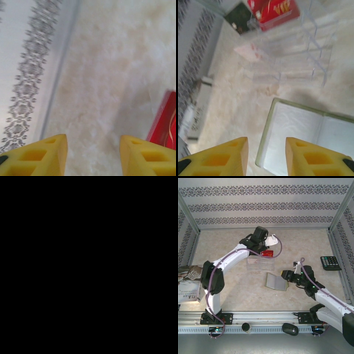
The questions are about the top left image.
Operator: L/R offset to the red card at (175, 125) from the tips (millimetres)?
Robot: 86 mm right
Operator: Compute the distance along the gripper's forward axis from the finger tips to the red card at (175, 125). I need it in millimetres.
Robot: 50 mm
